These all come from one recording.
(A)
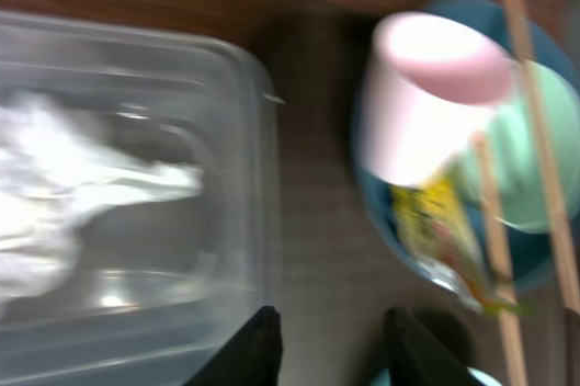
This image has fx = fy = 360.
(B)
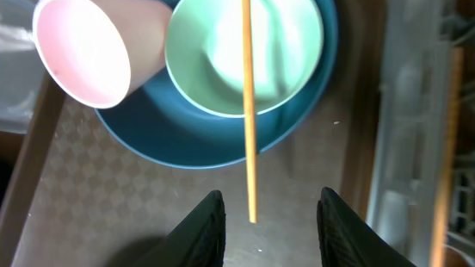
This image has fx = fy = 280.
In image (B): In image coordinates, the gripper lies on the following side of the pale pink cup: right.
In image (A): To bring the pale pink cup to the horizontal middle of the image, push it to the left.
